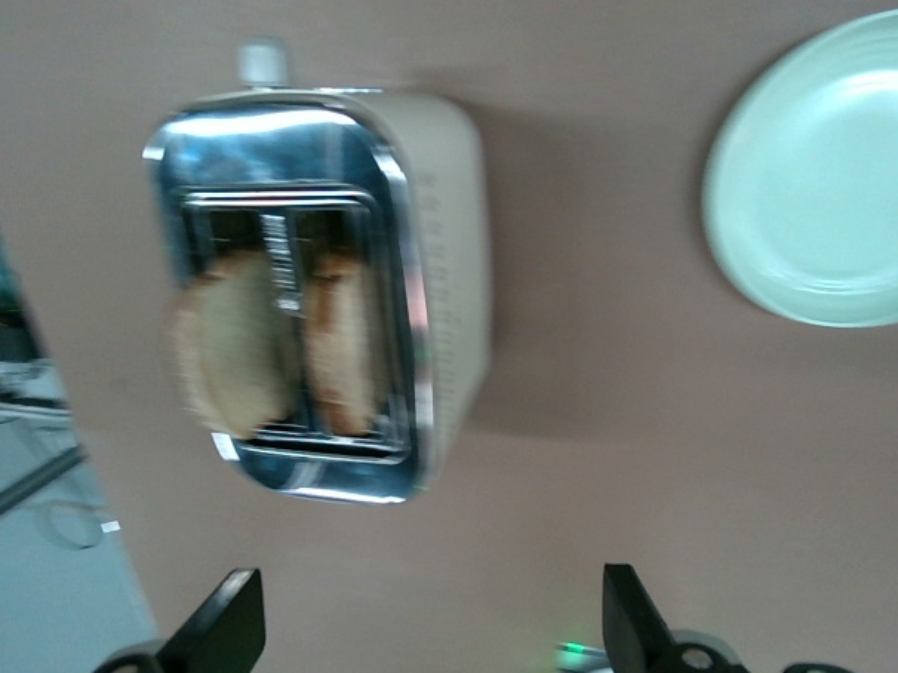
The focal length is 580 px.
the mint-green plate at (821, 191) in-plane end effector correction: right by 25.0 cm, up by 15.9 cm
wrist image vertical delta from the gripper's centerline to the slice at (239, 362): up by 4.8 cm
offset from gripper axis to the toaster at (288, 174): left by 8.3 cm, up by 14.5 cm
